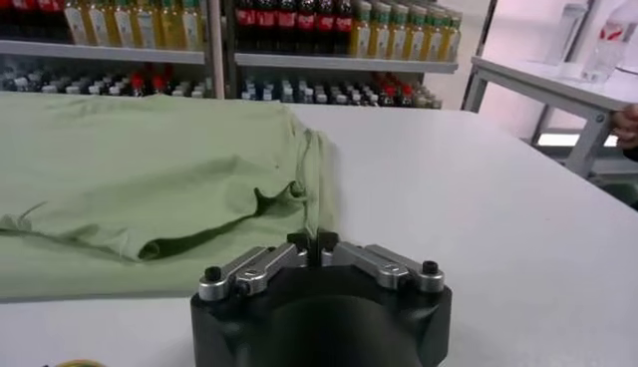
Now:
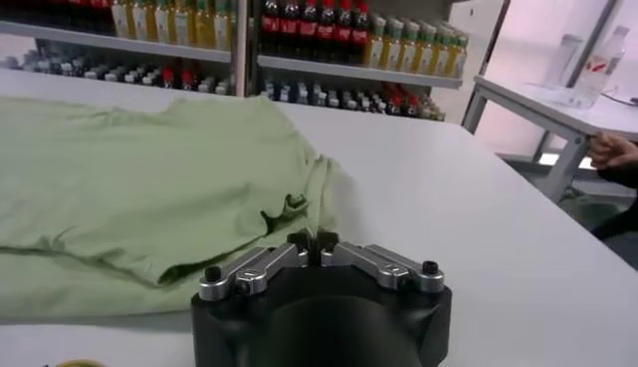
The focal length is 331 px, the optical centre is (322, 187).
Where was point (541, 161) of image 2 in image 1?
[542, 142]
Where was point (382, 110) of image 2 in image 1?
[374, 102]
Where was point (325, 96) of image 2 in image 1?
[312, 92]
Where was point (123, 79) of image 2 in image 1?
[86, 90]
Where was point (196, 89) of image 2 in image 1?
[170, 95]
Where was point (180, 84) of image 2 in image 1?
[152, 91]
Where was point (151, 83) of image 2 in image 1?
[119, 93]
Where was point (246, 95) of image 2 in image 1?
[226, 97]
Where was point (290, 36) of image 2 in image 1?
[268, 29]
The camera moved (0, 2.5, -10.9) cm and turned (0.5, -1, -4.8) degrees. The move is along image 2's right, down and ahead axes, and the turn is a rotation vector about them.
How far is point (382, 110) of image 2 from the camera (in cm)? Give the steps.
Match in image 1: (374, 102)
Lens distortion: small
Without the rotation = (374, 102) rotated by (-0.5, 1, 4.8) degrees = (387, 110)
Disparity in x = 387 − 382 = 5 px, too small to triangulate
Estimated depth ≈ 146.4 cm
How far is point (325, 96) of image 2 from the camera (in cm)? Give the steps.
Match in image 1: (312, 92)
Lens distortion: small
Without the rotation = (312, 92) rotated by (-0.5, 1, 4.8) degrees = (326, 95)
Disparity in x = 326 − 325 = 1 px, too small to triangulate
Estimated depth ≈ 142.6 cm
